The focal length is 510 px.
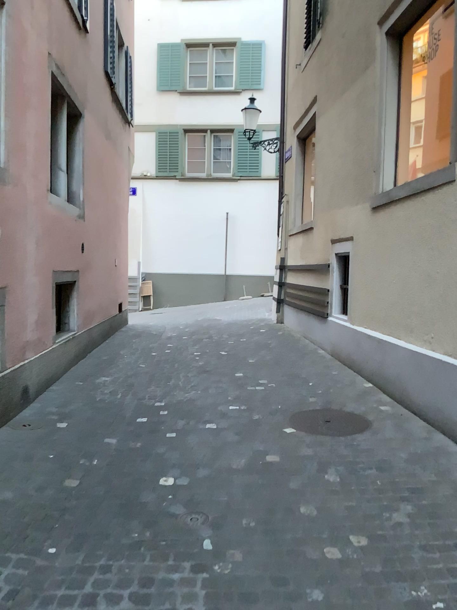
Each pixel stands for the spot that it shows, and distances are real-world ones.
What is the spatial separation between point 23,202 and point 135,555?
9.98 ft

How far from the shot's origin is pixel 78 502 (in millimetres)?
2904

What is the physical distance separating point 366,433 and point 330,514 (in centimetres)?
130

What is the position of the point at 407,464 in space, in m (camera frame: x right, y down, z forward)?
(1.20, 1.12, 3.40)

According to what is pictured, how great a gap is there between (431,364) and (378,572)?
2401 millimetres

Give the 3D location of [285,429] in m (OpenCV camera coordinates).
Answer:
(0.47, 1.06, 4.12)

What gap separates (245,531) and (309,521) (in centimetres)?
36

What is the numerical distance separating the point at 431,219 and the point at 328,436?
82.2 inches

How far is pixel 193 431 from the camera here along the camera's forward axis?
4.11 meters

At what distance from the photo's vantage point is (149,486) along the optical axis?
313cm

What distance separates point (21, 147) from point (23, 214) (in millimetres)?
563

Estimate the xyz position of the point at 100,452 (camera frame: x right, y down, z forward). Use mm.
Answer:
(-916, 1107, 3631)

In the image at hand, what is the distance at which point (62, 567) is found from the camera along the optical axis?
7.58ft

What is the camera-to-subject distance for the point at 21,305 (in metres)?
4.29

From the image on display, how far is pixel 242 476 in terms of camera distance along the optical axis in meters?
3.26

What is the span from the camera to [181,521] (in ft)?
8.92

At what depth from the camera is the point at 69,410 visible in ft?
14.9

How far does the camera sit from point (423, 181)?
450 centimetres
